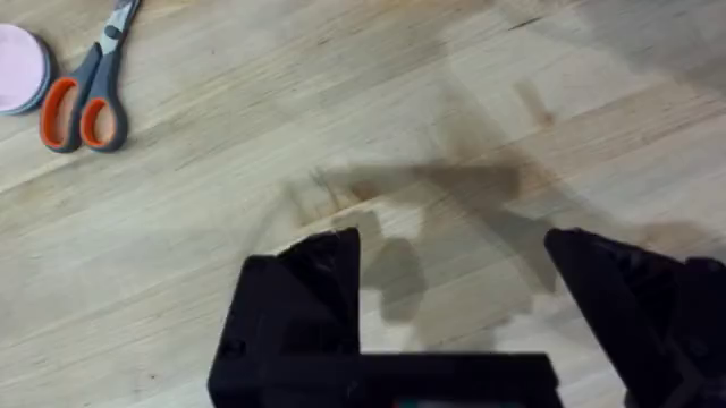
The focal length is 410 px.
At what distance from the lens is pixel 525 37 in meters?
0.36

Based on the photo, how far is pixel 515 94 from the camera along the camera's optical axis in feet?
1.17

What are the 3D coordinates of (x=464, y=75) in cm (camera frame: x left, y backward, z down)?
(-9.1, -35.9, -11.6)

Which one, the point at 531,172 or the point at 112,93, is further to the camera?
the point at 112,93

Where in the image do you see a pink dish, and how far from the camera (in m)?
(20, 70), 0.377 m

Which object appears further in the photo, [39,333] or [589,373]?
[39,333]

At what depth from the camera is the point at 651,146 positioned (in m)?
0.35

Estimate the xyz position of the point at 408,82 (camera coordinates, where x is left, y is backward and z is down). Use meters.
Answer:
(-0.043, -0.363, -0.111)

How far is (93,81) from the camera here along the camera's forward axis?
1.229ft

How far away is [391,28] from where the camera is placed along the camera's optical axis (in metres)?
0.36

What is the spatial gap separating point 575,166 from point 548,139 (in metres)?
0.03

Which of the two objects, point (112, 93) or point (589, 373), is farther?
point (112, 93)

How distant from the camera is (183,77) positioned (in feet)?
1.24

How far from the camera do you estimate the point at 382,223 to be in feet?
1.19

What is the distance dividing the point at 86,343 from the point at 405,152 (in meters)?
0.34

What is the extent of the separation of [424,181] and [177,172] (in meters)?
0.22

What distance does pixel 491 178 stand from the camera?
1.168ft

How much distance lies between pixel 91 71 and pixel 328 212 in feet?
0.82
